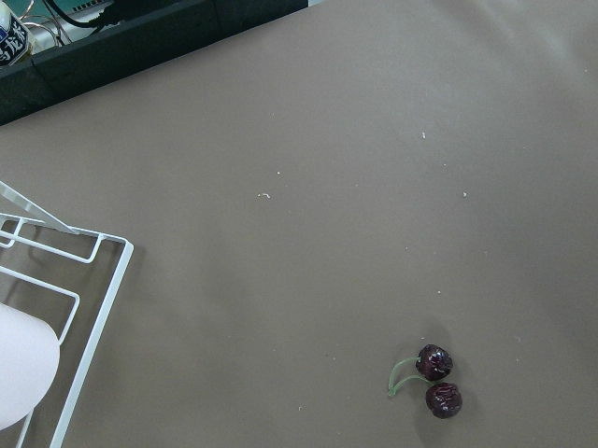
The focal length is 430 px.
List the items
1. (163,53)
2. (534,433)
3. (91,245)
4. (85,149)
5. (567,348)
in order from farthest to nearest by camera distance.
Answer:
(163,53) > (85,149) > (91,245) > (567,348) > (534,433)

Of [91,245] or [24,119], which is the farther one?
[24,119]

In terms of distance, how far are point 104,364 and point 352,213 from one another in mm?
245

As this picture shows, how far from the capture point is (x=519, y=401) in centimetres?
33.4

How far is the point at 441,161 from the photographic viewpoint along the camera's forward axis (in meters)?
0.412

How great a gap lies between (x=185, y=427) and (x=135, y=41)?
1.191 ft

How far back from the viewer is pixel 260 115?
0.437 m

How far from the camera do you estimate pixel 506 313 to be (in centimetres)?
35.9

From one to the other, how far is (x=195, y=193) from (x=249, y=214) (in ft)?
0.181

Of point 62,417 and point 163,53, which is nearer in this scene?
point 62,417

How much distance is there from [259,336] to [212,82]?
0.266 m

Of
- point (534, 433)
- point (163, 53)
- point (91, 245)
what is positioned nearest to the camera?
point (534, 433)

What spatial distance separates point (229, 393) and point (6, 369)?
0.158 meters

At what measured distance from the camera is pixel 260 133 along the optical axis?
430 mm

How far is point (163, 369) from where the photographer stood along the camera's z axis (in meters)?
0.350

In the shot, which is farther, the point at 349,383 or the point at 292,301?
the point at 292,301

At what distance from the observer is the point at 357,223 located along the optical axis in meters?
0.392

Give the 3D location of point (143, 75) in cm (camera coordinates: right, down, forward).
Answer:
(-16.5, -16.1, 46.0)

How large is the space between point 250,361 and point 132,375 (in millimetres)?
96

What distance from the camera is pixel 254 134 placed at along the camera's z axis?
16.88 inches

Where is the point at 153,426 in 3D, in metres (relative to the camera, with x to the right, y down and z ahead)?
(-0.112, 0.154, 0.335)

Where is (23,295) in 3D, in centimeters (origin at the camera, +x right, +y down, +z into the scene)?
(-23.9, 6.0, 37.5)

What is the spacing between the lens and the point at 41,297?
1.227ft
